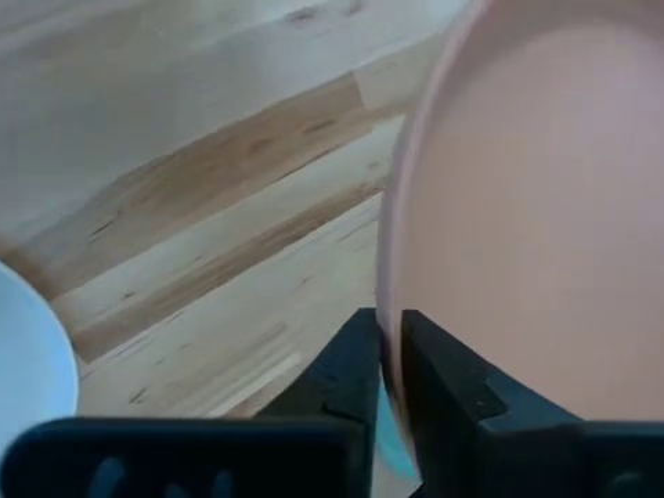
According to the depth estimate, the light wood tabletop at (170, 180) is 26 cm from the camera.
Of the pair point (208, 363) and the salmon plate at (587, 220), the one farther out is point (208, 363).
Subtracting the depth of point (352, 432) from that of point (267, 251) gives 27 cm.
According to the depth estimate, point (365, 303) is 36 cm from the camera.
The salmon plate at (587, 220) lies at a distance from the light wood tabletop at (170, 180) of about 22 cm.
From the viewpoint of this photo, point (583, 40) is 13 cm away.
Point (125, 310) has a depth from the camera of 27 cm.
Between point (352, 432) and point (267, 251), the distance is 27 cm.
